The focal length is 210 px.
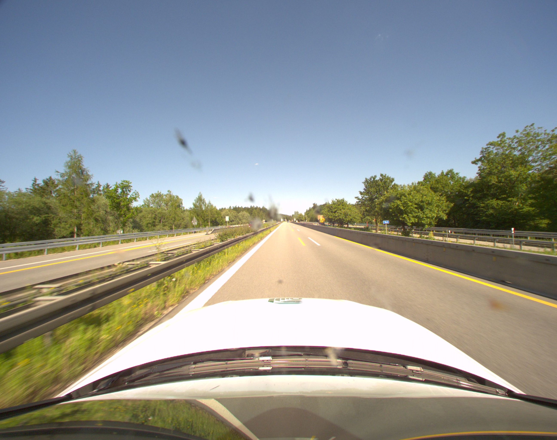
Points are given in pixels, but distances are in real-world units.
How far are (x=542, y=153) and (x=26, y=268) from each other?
158 ft

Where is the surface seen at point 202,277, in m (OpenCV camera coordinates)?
(-1.98, 1.44, 5.14)

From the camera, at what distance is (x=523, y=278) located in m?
4.36

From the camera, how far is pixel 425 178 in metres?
45.5

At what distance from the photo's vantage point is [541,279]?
4.07 m

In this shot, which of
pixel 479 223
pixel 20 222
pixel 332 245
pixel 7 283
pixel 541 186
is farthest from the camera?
pixel 479 223

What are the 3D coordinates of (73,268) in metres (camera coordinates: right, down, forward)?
(-8.76, 2.07, 8.73)

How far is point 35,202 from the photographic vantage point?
3012 centimetres

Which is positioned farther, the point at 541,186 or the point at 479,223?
the point at 479,223

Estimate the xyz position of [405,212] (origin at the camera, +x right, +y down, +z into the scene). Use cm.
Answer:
(1155, -59, 1954)

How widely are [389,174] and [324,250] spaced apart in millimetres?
22784

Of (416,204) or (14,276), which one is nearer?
(14,276)

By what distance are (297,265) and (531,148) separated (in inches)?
1536

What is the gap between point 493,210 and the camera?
29.3 meters

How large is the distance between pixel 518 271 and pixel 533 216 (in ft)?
119

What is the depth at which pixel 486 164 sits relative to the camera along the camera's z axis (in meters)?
30.0

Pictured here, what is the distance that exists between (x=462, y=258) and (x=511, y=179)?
118 ft

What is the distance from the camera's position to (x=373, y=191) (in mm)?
26922

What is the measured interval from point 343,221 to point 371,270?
37835mm

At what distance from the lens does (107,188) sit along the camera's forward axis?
26.9 metres

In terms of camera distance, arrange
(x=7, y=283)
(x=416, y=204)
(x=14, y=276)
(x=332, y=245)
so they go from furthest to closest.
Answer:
(x=416, y=204)
(x=332, y=245)
(x=14, y=276)
(x=7, y=283)

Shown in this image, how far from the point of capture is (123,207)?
27991 millimetres

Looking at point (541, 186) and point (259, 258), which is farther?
point (541, 186)
